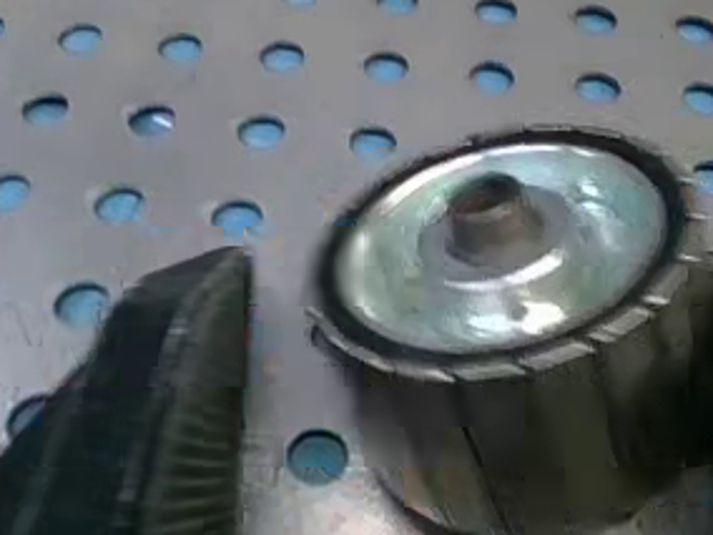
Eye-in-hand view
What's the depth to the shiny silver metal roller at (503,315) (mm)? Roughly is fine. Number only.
85

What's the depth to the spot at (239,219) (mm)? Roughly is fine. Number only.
121

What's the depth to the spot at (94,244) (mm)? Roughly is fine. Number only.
118

